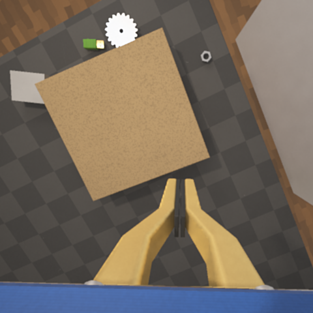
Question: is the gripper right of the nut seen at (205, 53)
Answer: no

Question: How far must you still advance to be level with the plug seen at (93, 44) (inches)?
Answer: 11.1 in

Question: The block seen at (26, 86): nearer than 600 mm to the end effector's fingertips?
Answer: yes

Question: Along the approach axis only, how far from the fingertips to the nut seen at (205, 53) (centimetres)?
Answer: 28.6 cm

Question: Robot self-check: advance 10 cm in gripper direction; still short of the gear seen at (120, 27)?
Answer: yes

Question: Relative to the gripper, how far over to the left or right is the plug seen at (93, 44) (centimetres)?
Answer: 15.5 cm left

